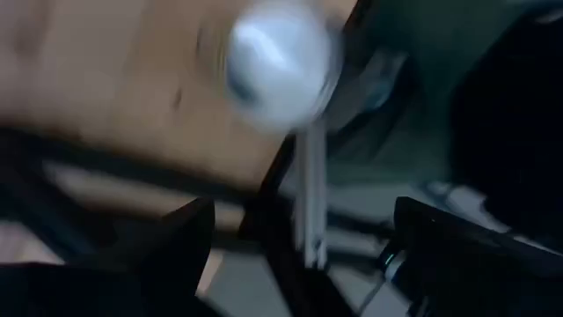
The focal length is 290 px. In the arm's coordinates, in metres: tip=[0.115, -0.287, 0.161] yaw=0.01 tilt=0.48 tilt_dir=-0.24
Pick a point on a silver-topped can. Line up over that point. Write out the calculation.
Silver-topped can: pixel (277, 65)
Spot straight below the gripper: (207, 105)
Offset right in the image ≈ 0.021 m
Offset up in the image ≈ 0.044 m
Image right, in the arm's axes = (cos(yaw), sin(yaw)) = (cos(0.01), sin(0.01)) = (1.000, 0.010)
Image up, in the arm's axes = (-sin(yaw), cos(yaw)) = (-0.010, 1.000)
Move = offset right * image right + offset up * image up = 0.021 * (1.000, 0.010) + 0.044 * (-0.010, 1.000) = (0.021, 0.044) m
New position = tip + move = (0.115, -0.287) + (0.021, 0.044) = (0.136, -0.243) m
Distance to move = sqrt(0.021^2 + 0.044^2) = 0.049 m
Lined up already (within 0.02 m)? 0.049 >= 0.02, so no
